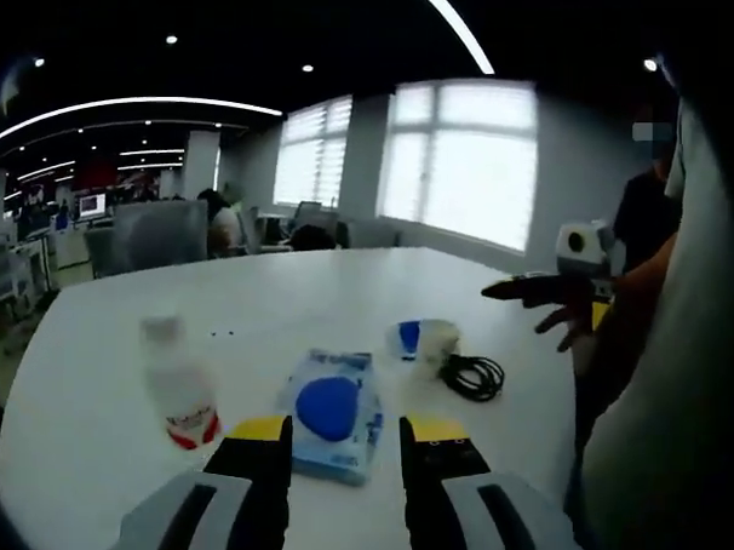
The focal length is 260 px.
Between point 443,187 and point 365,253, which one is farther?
point 443,187

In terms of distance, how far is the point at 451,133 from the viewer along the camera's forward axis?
232.4 centimetres

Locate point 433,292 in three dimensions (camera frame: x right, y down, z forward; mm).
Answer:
(207, 54, 790)

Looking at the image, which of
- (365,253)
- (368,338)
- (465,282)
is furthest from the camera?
(365,253)

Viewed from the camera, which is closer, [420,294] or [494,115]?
[420,294]

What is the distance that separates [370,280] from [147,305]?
654 millimetres

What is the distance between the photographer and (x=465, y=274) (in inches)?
43.02

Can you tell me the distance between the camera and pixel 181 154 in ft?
13.83

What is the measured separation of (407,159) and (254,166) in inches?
142.21

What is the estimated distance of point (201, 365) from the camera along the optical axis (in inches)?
12.76

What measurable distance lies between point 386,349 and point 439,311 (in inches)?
9.93

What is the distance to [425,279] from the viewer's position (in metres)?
0.92

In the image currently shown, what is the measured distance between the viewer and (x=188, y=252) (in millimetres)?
858

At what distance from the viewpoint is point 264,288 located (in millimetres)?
649

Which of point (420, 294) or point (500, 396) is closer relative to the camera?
point (500, 396)

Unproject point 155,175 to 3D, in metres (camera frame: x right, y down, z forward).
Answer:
(-4.652, -2.334, 3.964)

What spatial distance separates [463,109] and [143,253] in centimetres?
290.0

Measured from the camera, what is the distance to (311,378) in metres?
0.34

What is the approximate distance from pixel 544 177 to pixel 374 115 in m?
2.14

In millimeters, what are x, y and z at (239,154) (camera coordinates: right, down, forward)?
(-2982, -2903, 5089)

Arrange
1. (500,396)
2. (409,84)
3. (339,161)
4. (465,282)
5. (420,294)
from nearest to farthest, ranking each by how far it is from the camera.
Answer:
(500,396), (420,294), (465,282), (409,84), (339,161)

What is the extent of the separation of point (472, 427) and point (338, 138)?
148.16 inches

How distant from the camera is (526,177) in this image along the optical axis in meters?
1.90
